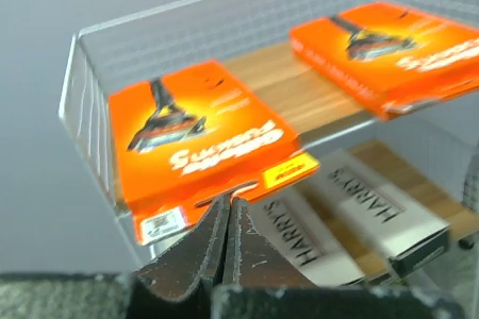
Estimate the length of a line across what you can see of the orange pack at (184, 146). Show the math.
Physical span: about 10.1 cm
Opposite edges: (118, 175), (271, 109)
Apparent span = sqrt((271 - 118)^2 + (175 - 109)^2) = 167 px
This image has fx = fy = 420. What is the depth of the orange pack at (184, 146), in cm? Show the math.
Depth = focal length * physical span / apparent span = 420 * 10.1 / 167 = 25.4 cm
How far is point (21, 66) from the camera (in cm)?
45.5
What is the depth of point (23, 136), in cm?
49.5
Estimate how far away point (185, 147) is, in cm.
25.0
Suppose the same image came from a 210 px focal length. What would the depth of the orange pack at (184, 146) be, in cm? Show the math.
Depth = focal length * physical span / apparent span = 210 * 10.1 / 167 = 12.7 cm
